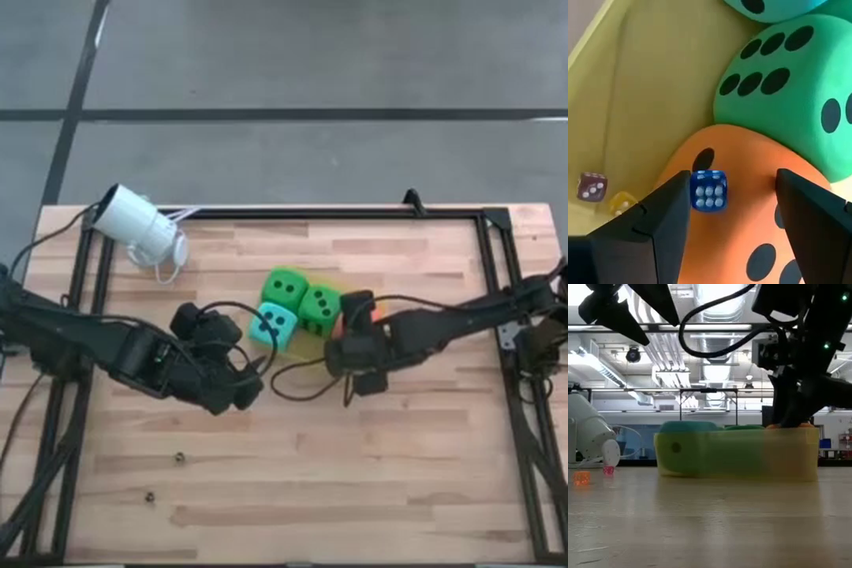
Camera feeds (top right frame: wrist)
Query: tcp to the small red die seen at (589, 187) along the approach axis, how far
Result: Still 0.030 m.
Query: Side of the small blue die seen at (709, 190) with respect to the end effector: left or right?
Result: Left, that's it.
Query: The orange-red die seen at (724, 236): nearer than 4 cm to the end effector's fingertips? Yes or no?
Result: yes
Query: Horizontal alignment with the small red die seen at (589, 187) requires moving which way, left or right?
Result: Left!
